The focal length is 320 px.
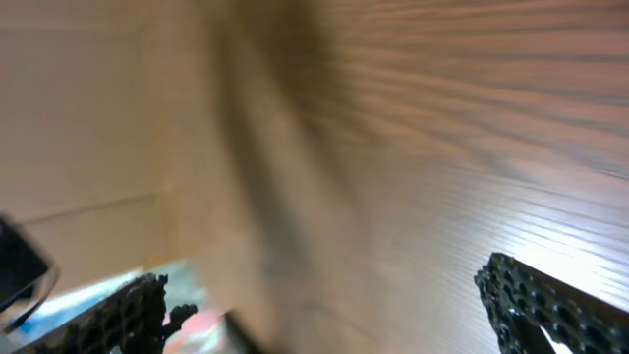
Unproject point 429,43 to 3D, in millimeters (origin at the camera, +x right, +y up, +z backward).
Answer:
(72, 80, -194)

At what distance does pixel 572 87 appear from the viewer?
0.476 feet

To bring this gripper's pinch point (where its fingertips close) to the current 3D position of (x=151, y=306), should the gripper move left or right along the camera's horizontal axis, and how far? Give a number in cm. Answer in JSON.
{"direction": "left", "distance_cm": 4.5}

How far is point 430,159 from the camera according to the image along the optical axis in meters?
0.209

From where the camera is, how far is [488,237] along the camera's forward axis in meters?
0.189

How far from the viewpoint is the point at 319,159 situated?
299 mm

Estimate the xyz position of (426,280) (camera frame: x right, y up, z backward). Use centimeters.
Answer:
(8.3, -7.7, -23.1)

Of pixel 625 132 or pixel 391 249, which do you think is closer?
pixel 625 132

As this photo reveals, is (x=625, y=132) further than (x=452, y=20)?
No

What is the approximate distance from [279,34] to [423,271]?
24.8 cm

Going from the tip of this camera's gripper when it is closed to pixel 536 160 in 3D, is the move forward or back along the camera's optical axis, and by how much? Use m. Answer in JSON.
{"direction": "forward", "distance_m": 0.068}

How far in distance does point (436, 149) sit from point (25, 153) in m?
0.802

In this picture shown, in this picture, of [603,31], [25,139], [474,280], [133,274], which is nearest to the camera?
[603,31]

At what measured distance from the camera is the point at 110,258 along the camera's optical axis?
79.2 cm

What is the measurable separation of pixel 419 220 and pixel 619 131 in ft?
0.385

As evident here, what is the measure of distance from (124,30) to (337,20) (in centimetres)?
65.4

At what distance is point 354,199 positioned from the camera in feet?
0.895

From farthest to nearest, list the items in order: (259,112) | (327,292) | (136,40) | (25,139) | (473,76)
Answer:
(136,40) > (25,139) > (259,112) > (327,292) > (473,76)

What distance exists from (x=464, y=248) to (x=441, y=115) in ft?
0.280

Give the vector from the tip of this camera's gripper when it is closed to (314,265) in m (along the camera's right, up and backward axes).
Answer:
(0.003, -0.061, -0.246)

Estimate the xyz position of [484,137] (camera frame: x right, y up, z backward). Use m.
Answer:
(0.098, 0.022, -0.180)

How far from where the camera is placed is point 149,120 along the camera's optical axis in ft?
2.520

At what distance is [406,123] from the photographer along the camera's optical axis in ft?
0.716

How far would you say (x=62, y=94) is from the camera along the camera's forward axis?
661 millimetres

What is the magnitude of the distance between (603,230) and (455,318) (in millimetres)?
108

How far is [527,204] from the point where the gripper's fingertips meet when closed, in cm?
13.9

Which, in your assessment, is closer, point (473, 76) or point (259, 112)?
point (473, 76)
